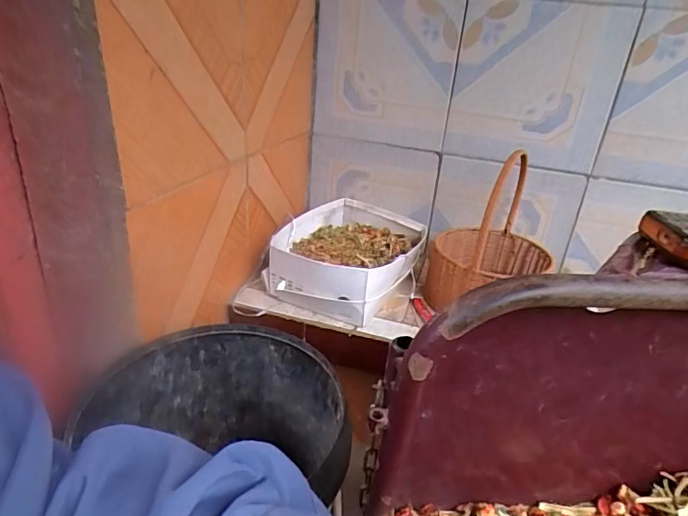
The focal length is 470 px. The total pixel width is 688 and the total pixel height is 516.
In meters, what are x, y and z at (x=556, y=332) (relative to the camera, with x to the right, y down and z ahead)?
(0.133, 0.047, 0.291)

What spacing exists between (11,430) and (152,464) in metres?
0.078

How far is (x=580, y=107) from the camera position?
33.66 inches

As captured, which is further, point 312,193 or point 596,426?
point 312,193

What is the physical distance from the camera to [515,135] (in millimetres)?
906

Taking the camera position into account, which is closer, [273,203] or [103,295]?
[103,295]

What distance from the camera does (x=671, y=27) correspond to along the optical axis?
762 millimetres

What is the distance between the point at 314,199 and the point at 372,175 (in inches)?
6.36

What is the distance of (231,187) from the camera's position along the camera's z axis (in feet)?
2.540

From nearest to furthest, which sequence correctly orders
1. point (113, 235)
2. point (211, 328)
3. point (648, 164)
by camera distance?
point (113, 235) < point (211, 328) < point (648, 164)

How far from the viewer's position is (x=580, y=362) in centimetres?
30.5

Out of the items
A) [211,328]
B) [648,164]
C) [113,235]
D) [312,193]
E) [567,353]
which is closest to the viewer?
[567,353]

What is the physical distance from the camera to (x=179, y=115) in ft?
2.038

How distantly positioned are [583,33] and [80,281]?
2.921 feet

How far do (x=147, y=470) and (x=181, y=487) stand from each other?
0.144 feet

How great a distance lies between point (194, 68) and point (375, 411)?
20.98 inches

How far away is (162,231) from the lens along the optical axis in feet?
2.097

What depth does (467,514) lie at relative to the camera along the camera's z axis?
1.181ft

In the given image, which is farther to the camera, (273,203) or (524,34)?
(273,203)

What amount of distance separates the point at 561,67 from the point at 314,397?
71.7 cm

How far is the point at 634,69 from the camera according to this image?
2.654 ft

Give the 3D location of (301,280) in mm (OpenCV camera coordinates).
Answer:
(-73, 39, 808)

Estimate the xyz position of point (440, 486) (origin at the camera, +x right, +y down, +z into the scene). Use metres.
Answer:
(0.076, 0.180, 0.367)
